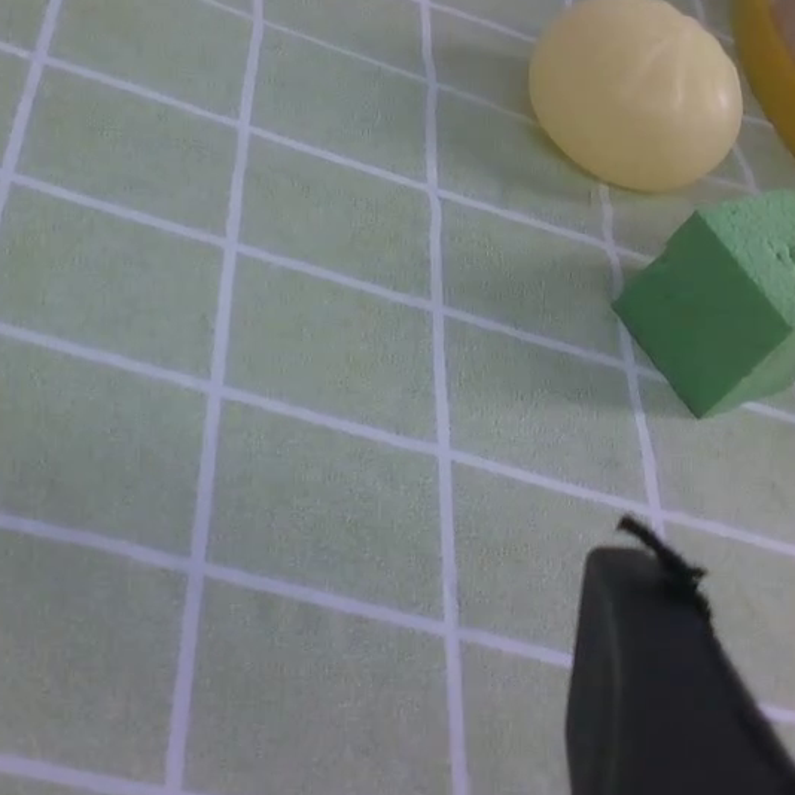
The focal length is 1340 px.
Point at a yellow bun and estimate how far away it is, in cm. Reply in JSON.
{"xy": [631, 72], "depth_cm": 32.8}
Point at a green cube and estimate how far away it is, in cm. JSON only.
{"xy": [751, 295], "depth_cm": 28.3}
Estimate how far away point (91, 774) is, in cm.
19.8
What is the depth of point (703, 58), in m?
0.333
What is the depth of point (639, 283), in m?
0.306
